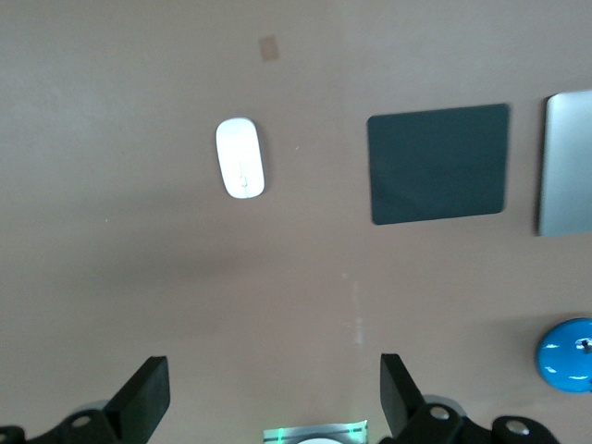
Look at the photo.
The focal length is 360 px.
Input: Tell me if the white mouse at pixel (237,141) would slide into a 9.9 cm opening without touching the sides.
A. Yes
B. No
Output: A
Input: I need the length of the white mouse at pixel (237,141).
A. 23.5 cm
B. 103.7 cm
C. 49.3 cm
D. 11.2 cm
Output: D
Input: depth of the white mouse at pixel (237,141)
A. 113.9 cm
B. 171.5 cm
C. 50.2 cm
D. 75.6 cm
Output: C
